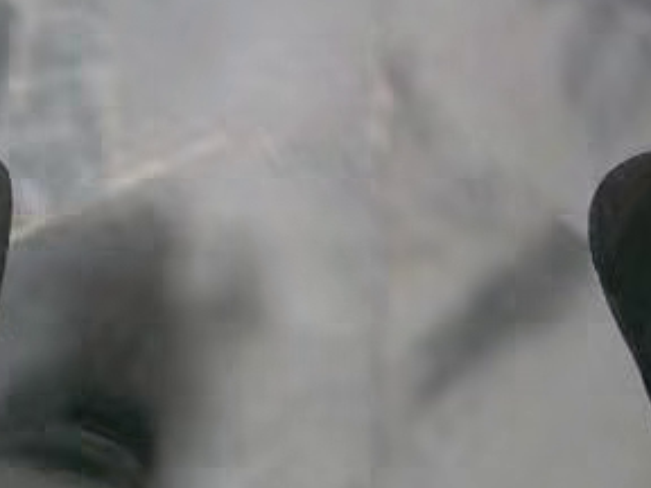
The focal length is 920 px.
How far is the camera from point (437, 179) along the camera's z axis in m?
0.64

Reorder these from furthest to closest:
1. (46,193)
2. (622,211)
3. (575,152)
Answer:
(575,152), (46,193), (622,211)

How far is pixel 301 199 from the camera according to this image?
62.6cm

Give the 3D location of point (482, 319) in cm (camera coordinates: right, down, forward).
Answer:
(10.5, 5.0, 65.3)

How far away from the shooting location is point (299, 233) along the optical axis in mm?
627

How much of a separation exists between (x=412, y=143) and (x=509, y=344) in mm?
152

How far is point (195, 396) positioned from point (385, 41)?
27.2 centimetres

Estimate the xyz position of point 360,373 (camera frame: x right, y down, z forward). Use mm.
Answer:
(22, 85, 638)

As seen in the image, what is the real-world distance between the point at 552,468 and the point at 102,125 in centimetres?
38.3

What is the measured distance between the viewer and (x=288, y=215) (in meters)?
0.62

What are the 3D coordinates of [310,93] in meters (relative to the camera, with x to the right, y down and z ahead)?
(-0.011, -0.103, 0.624)

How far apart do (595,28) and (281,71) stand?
0.757 ft

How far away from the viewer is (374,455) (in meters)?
0.64

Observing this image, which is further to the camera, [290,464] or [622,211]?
[290,464]

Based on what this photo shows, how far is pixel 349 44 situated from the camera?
62.7 centimetres

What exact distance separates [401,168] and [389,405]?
0.524 ft

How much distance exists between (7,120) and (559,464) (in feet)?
1.44

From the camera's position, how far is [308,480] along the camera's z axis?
634 millimetres

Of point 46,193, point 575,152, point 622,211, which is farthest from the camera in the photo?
point 575,152

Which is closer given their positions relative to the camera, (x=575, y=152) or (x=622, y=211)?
(x=622, y=211)

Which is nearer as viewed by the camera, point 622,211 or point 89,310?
point 622,211

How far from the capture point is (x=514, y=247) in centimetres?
65.5

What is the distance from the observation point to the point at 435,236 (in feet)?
2.12
